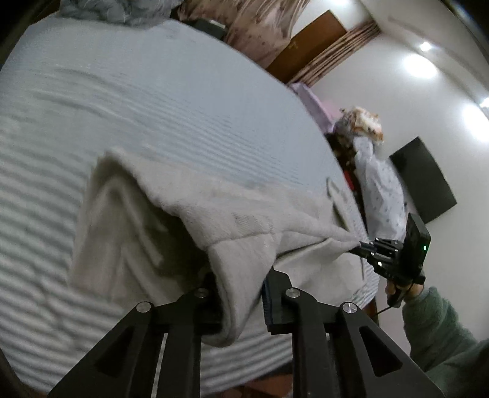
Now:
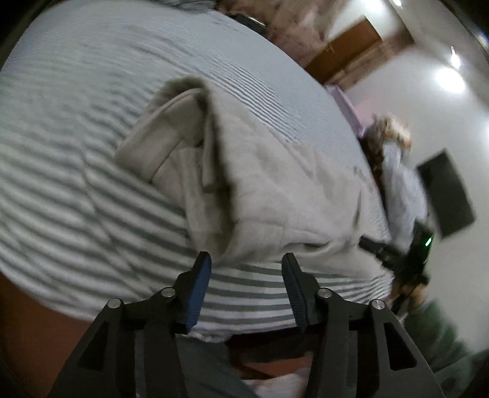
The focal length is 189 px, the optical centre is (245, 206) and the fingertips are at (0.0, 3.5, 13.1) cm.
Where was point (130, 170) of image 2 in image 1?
[87, 291]
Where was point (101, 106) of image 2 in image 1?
[37, 214]
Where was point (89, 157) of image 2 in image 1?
[45, 284]
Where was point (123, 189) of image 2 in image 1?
[89, 314]
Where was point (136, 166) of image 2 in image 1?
[90, 285]
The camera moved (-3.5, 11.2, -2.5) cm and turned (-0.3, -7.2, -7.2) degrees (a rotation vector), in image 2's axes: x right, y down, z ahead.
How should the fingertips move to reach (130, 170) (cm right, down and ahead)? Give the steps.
In image 1: (87, 291)
Lens distortion: too large to triangulate
Depth by eye ≈ 17.6 cm
Right of the camera ≈ -12.4 cm
Down from the camera ≈ -3.9 cm
From the fingertips = (right, down, depth) − fingertips = (-12.4, -3.9, 17.6) − (0.0, 3.5, 13.1) = (-12.4, -7.4, 4.5) cm
Would closing now pinch that exact spot? no
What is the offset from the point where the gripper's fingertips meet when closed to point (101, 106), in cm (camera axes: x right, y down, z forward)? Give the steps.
In image 1: (37, 214)
Lens distortion: too large to triangulate
Depth by eye ≈ 16.9 cm
Right of the camera ≈ -19.2 cm
Down from the camera ≈ -13.2 cm
From the fingertips = (right, down, depth) − fingertips = (-19.2, -13.2, 16.9) − (0.0, 3.5, 13.1) = (-19.2, -16.7, 3.8) cm
Would closing now pinch that exact spot? no
